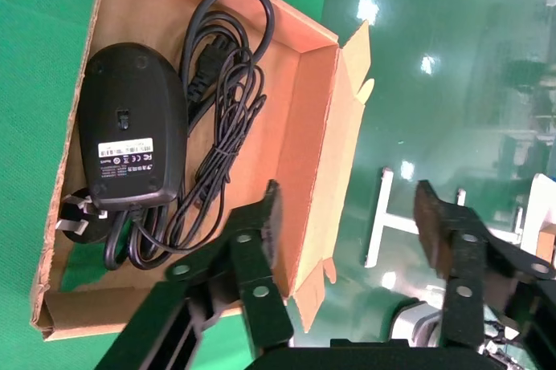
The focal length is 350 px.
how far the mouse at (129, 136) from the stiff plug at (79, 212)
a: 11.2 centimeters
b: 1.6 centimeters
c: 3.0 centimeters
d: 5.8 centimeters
d: 5.8 centimeters
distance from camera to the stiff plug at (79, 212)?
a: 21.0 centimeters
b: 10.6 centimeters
a: 21.0 centimeters
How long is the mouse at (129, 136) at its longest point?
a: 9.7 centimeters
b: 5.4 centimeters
a: 9.7 centimeters
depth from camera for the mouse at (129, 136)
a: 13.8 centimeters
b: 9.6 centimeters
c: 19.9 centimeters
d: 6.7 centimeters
c: 19.9 centimeters
